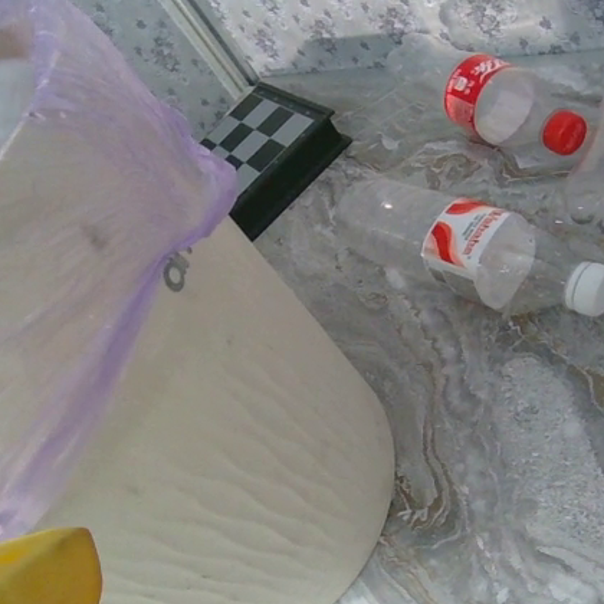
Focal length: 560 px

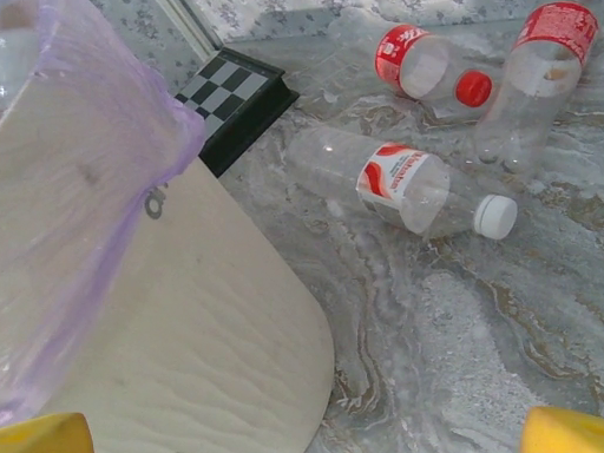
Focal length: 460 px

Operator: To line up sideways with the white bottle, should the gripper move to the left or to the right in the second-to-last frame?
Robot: right
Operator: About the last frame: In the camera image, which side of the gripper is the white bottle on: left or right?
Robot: right
